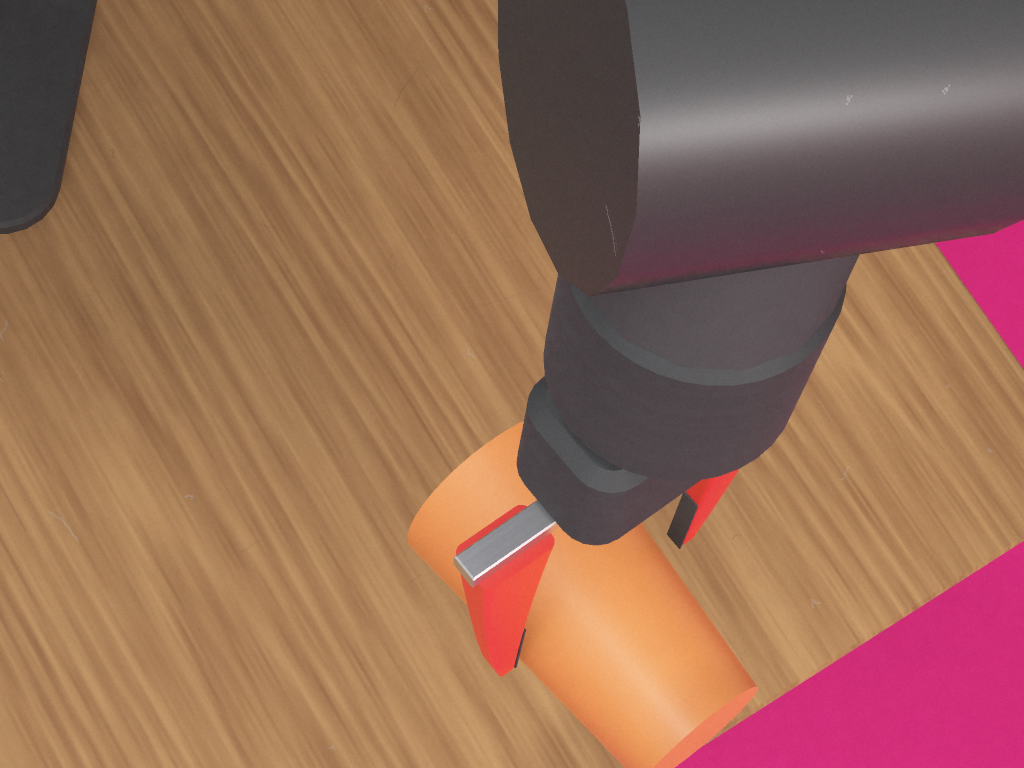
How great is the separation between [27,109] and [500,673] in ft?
1.144

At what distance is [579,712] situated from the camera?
57.3 centimetres

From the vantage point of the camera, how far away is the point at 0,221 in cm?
73.5

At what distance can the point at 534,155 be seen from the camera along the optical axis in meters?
0.350

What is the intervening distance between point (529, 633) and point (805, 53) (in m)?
0.310

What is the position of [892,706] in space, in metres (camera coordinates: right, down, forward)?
(0.307, 0.260, 1.422)

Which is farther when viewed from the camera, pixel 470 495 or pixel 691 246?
pixel 470 495

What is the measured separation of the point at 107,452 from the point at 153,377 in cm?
3.8

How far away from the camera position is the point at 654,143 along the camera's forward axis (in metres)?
0.294

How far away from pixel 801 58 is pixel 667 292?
0.254 feet

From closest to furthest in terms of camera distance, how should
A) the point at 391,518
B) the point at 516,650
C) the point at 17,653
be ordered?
the point at 516,650, the point at 17,653, the point at 391,518

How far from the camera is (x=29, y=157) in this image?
74.8 cm

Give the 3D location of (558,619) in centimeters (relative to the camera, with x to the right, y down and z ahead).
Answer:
(1.5, 7.6, 56.6)

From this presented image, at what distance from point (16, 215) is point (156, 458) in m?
0.119

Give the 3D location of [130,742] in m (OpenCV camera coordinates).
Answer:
(-0.147, 0.139, 0.681)

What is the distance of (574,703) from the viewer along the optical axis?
0.572 metres

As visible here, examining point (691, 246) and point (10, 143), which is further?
point (10, 143)

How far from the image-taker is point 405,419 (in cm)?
75.0

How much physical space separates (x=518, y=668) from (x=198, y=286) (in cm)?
21.1

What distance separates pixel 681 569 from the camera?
751 mm

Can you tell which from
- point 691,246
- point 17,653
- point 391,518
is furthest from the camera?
point 391,518

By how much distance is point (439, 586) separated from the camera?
0.727 meters
